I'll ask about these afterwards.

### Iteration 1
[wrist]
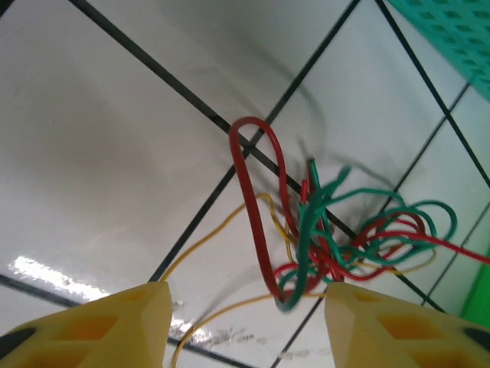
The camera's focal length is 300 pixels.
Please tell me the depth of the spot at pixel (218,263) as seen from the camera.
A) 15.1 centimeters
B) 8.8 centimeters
A) 15.1 centimeters


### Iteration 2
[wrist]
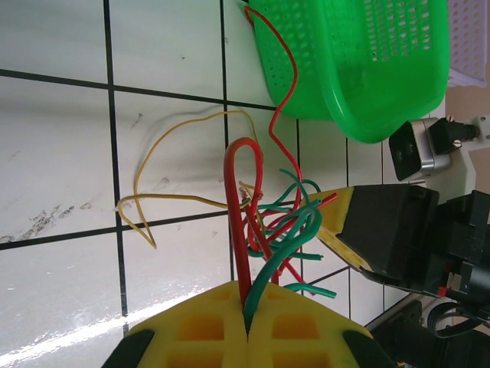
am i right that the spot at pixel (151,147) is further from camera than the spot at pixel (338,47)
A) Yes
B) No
B) No

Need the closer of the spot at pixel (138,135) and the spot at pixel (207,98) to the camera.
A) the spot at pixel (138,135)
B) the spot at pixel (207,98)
A) the spot at pixel (138,135)

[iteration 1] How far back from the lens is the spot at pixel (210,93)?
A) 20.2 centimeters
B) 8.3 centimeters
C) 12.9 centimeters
C) 12.9 centimeters


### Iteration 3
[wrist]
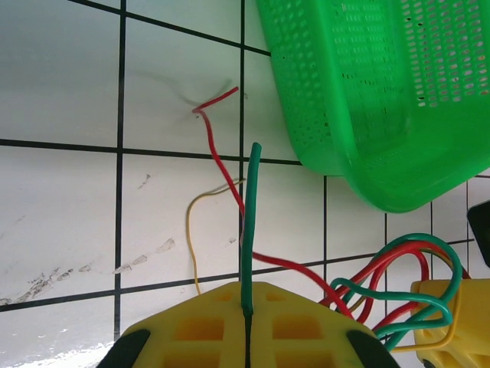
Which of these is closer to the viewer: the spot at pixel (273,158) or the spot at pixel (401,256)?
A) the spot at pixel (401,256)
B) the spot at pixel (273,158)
B) the spot at pixel (273,158)

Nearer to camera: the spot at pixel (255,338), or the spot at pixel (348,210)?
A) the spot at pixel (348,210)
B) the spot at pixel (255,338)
B) the spot at pixel (255,338)


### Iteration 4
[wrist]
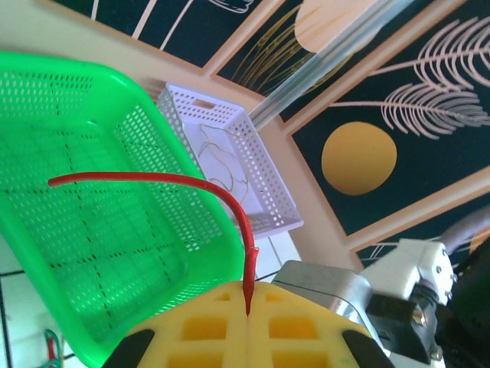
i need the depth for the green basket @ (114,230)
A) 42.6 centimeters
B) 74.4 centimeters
A) 42.6 centimeters

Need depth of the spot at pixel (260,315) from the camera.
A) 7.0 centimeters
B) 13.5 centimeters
A) 7.0 centimeters

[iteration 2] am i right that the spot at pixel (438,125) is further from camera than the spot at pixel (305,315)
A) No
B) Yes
B) Yes


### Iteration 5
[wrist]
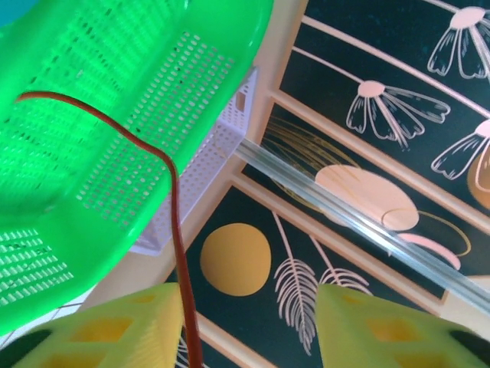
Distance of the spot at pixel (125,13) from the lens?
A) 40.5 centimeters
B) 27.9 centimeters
B) 27.9 centimeters

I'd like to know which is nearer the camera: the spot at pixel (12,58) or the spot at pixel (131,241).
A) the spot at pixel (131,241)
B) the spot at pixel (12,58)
B) the spot at pixel (12,58)

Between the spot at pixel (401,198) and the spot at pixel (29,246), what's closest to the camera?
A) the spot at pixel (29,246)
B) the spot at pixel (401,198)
A) the spot at pixel (29,246)


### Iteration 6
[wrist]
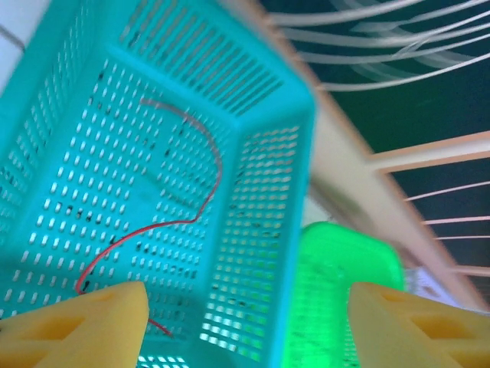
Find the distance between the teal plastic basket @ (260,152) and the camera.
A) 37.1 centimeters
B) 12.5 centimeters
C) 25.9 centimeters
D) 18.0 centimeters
A) 37.1 centimeters

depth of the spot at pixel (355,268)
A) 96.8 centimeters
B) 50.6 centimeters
B) 50.6 centimeters

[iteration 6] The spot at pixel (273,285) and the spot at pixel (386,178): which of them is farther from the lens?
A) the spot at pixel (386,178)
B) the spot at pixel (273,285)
A) the spot at pixel (386,178)

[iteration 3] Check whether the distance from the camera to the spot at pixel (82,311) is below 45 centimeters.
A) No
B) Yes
B) Yes

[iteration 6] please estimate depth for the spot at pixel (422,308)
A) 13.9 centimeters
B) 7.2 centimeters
B) 7.2 centimeters

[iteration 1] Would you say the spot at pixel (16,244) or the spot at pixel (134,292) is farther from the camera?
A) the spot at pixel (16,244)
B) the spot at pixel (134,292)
A) the spot at pixel (16,244)

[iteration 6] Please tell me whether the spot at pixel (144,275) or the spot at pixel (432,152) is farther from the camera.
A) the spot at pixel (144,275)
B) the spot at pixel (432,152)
B) the spot at pixel (432,152)

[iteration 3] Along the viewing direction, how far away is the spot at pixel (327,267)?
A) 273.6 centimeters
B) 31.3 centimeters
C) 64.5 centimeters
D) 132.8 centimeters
B) 31.3 centimeters

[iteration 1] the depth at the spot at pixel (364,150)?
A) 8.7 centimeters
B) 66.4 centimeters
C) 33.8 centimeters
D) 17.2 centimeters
D) 17.2 centimeters

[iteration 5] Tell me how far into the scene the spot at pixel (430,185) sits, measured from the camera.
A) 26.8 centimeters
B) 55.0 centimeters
B) 55.0 centimeters

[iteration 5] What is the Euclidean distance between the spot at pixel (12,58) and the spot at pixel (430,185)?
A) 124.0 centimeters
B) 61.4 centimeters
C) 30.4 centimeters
B) 61.4 centimeters

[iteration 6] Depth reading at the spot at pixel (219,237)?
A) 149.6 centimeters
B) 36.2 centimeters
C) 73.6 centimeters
B) 36.2 centimeters

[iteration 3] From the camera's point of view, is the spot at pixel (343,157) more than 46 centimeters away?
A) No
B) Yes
A) No

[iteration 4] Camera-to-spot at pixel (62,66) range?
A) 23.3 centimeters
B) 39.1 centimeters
B) 39.1 centimeters

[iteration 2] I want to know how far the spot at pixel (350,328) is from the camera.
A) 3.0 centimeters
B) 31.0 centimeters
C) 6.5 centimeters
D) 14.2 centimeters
C) 6.5 centimeters

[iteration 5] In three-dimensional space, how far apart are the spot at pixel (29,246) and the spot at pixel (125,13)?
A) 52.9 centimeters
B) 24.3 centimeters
B) 24.3 centimeters

